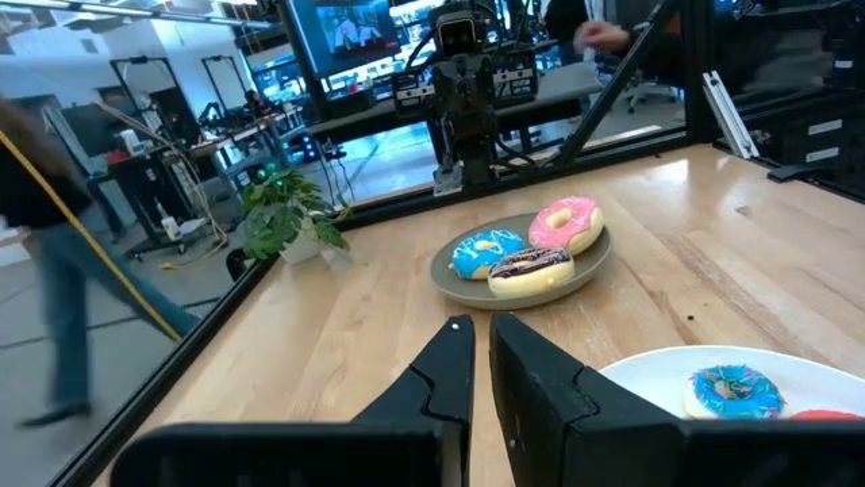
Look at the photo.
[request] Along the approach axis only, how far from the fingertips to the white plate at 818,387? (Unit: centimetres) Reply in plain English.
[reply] Something like 10.1 centimetres.
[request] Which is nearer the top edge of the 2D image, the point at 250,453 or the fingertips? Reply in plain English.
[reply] The fingertips are nearer the top of the 2D image than the point at 250,453.
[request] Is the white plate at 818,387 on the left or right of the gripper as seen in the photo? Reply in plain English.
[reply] My answer: right.
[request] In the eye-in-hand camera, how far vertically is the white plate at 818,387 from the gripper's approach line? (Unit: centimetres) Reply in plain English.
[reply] Estimate: 9.8 centimetres down.
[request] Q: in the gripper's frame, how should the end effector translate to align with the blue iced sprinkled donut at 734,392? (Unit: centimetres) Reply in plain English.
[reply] 16.2 centimetres to the right and 10.9 centimetres down.
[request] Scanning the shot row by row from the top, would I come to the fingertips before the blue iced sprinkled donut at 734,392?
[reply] Yes.
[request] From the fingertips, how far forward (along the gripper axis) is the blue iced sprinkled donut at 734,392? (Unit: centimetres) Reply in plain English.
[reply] 11.1 centimetres more.
